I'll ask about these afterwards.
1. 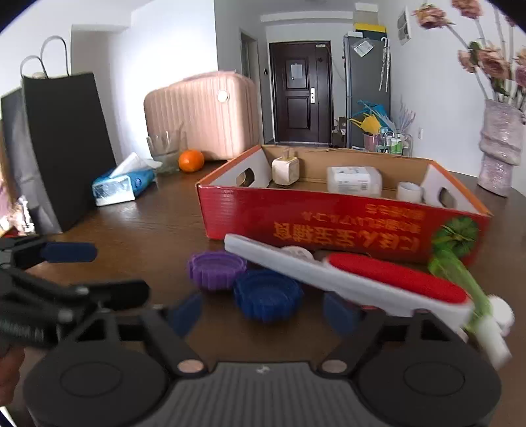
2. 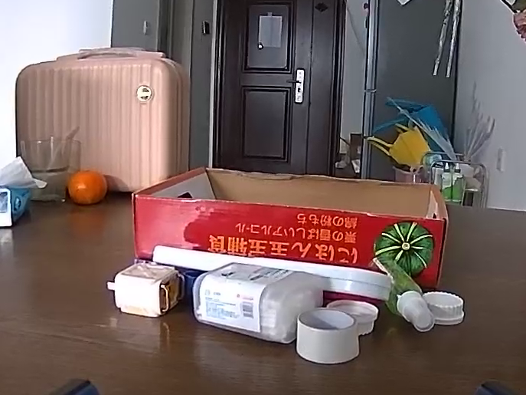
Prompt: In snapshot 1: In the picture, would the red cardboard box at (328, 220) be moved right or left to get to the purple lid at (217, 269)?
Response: left

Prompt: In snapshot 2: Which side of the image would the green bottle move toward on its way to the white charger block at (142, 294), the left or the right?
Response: left

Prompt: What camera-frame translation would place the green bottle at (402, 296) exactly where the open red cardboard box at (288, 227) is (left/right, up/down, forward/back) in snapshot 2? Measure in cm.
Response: 9.5 cm to the left, 6.0 cm up and 9.9 cm forward

